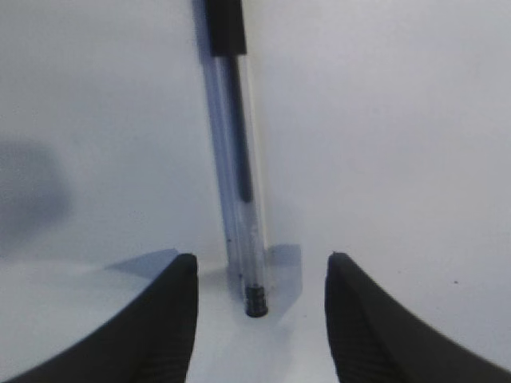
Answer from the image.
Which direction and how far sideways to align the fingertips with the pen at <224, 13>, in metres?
0.011 metres to the left
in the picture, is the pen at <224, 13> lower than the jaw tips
no
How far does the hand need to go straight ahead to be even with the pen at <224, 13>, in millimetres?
14 millimetres
